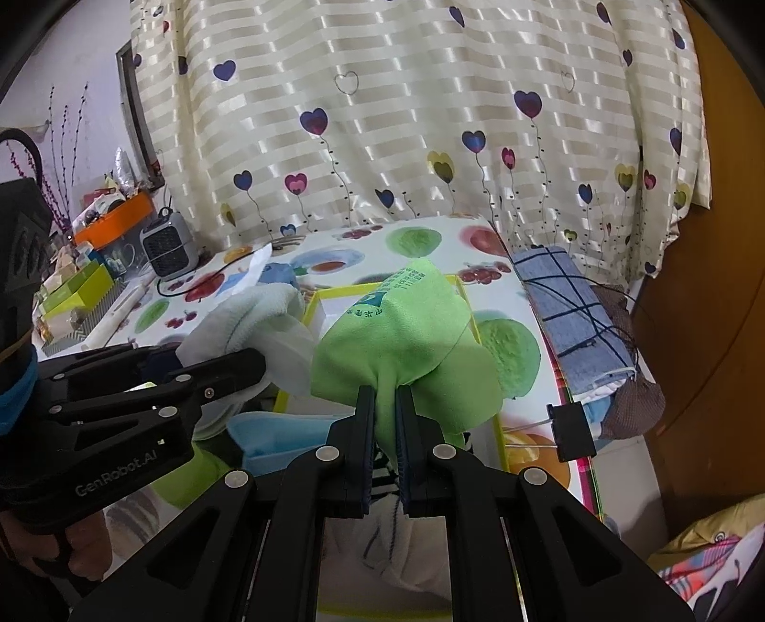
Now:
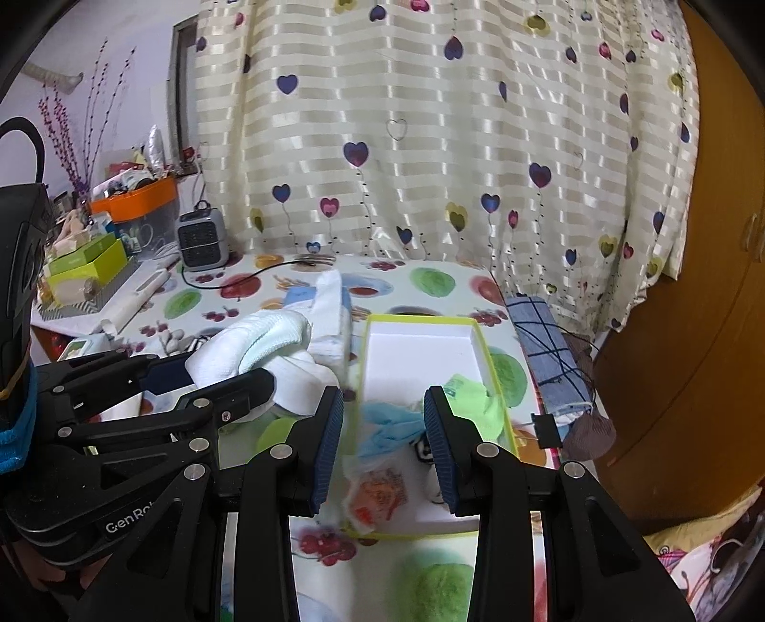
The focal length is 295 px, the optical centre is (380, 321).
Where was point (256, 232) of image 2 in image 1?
[230, 227]
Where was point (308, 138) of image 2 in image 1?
[259, 118]
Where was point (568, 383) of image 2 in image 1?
[604, 345]
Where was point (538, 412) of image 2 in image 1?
[557, 397]
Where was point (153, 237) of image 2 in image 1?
[136, 254]
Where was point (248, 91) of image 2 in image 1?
[191, 90]
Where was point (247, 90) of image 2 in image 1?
[189, 89]
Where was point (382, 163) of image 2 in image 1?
[342, 123]
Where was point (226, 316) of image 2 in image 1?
[184, 321]
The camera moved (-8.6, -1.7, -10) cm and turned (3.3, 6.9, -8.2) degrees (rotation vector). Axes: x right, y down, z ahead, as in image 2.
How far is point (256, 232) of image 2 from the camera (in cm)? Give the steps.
In image 1: (230, 227)
Lens distortion: too large to triangulate
Estimated depth ~ 70.1 cm
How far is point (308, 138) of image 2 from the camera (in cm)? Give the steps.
In image 1: (259, 118)
Lens distortion: too large to triangulate
Estimated depth ~ 57.0 cm
